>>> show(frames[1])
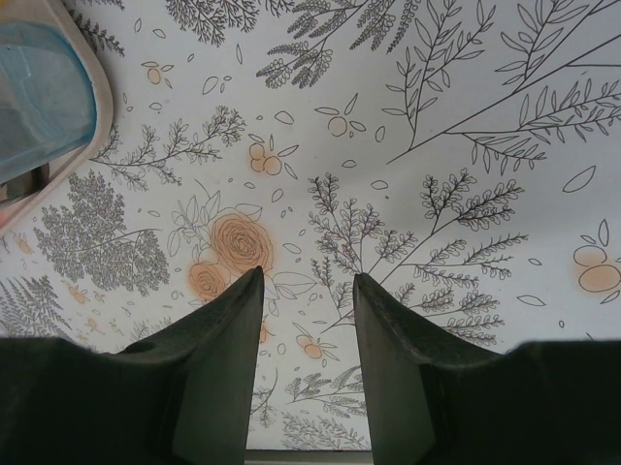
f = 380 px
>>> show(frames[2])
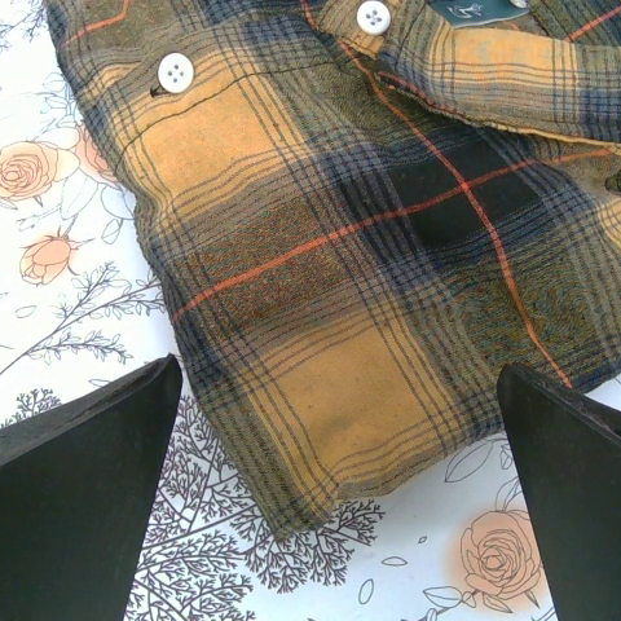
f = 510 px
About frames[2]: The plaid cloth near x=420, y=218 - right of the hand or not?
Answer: Yes
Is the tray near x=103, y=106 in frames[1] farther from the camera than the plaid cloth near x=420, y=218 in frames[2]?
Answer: Yes
